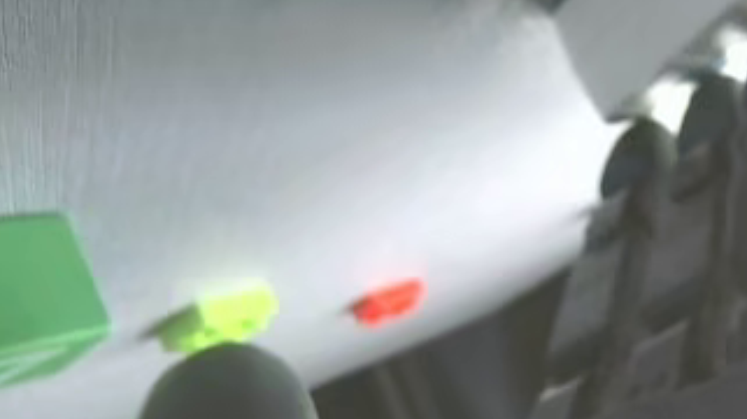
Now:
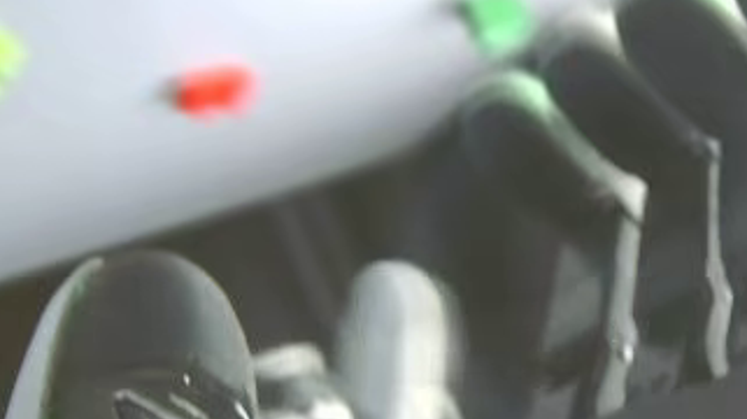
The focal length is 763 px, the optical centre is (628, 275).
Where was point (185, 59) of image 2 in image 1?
[379, 283]
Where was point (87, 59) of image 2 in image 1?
[310, 295]
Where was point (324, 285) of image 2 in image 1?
out of view
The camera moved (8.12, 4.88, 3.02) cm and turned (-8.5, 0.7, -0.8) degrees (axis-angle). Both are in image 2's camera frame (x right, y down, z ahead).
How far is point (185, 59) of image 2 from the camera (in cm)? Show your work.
Same point in image 1: (379, 283)
Lens distortion: small
Corrected for the turn = (379, 283) rotated by (8.5, -0.7, 0.8) degrees = (367, 165)
Shift in x = 367 - 185 = 182 px
Pixels from centre = 367 - 628 = -261 px
Depth = (focal length · move right - pixels from centre · move ahead) / shift = (763 · 8.12 - (-261) · 3.02) / 182 = (6195.56 - (-788.22)) / 182 = 6983.78 / 182 = 38.4 cm
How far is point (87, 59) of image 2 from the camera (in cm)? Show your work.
Same point in image 1: (310, 295)
Lens distortion: small
Corrected for the turn = (310, 295) rotated by (8.5, -0.7, 0.8) degrees = (297, 177)
Shift in x = 297 - 87 = 210 px
Pixels from centre = 297 - 628 = -331 px
Depth = (focal length · move right - pixels from centre · move ahead) / shift = (763 · 8.12 - (-331) · 3.02) / 210 = (6195.56 - (-999.62)) / 210 = 7195.18 / 210 = 34.3 cm
